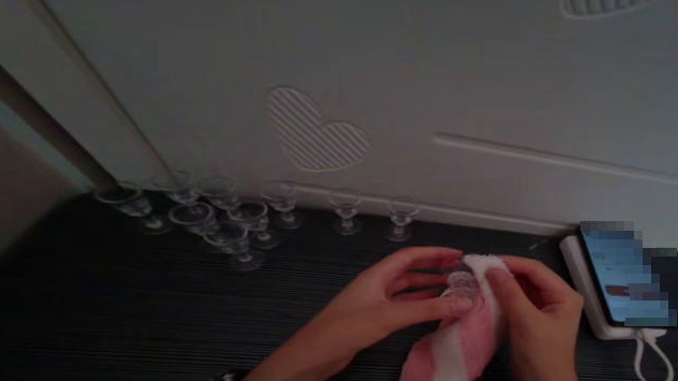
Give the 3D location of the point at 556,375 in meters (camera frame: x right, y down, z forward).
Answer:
(0.135, 0.156, 0.164)

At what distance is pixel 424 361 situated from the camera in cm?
22.4

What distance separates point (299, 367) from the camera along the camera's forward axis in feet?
0.588

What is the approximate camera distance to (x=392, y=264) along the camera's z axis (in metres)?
0.228

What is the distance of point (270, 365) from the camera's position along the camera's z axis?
0.604 ft

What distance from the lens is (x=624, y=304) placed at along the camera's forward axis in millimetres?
235

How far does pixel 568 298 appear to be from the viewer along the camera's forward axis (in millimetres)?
187

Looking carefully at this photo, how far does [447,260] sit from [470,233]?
153 mm

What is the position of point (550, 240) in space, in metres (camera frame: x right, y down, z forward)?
(0.245, 0.070, 0.350)

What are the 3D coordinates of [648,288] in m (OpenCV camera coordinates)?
(0.289, 0.114, 0.242)

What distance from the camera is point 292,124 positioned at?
31.3cm

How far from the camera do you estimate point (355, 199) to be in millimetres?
339

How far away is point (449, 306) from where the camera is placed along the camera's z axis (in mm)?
185
